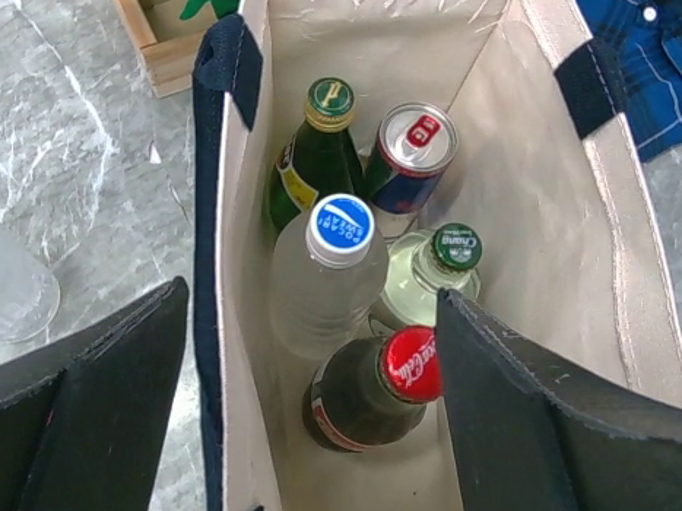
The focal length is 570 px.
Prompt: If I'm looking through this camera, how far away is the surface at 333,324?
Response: Around 0.325 m

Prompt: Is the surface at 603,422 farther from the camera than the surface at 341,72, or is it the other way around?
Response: The surface at 341,72

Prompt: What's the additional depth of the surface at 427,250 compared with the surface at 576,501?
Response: Around 0.252 m

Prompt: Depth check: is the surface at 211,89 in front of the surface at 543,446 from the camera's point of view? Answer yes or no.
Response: No

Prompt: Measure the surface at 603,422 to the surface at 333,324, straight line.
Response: Around 0.262 m

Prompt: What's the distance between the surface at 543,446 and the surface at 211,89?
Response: Around 0.186 m

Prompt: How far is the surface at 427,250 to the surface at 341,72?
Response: Around 0.117 m

